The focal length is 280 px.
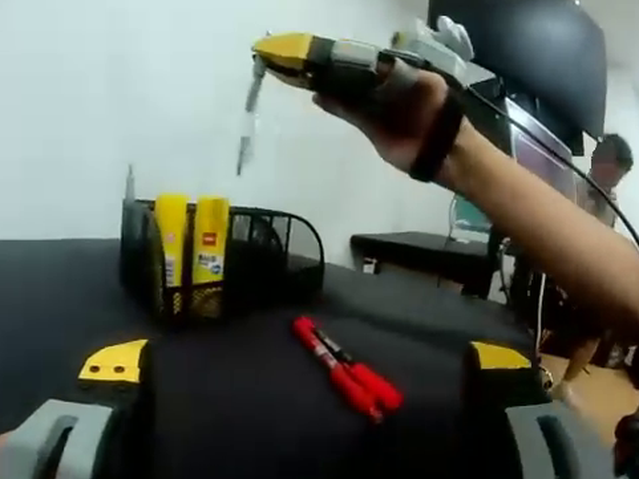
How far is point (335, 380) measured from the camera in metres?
0.172

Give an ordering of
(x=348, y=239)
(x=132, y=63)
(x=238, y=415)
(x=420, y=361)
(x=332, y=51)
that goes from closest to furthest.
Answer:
(x=238, y=415)
(x=332, y=51)
(x=420, y=361)
(x=132, y=63)
(x=348, y=239)

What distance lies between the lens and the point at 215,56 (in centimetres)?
54.7

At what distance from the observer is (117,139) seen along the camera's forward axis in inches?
16.56

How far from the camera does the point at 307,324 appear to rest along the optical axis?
0.249m

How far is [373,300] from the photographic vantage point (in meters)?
0.369

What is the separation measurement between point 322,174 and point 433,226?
1392mm

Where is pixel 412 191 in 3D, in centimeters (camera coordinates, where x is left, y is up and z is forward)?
(-56.4, 28.3, 162.1)

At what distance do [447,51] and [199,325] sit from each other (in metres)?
0.319

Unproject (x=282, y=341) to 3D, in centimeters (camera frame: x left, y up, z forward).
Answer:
(3.1, -8.7, 22.6)

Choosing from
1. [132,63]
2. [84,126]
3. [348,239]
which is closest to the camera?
[84,126]

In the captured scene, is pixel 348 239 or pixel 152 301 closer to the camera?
pixel 152 301

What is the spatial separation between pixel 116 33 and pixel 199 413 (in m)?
0.641

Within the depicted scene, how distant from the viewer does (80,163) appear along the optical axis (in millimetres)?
367

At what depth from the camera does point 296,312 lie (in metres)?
0.297

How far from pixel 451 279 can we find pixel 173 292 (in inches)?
42.35

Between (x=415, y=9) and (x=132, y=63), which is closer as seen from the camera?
(x=132, y=63)

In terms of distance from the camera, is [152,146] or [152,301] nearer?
[152,301]

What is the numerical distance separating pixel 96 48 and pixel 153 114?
206 millimetres

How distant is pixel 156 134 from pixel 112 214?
19.1cm

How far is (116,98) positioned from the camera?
1.284 ft

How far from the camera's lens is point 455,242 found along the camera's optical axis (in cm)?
135.0

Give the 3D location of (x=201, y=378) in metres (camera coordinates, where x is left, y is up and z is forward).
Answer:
(0.073, -0.090, 0.152)
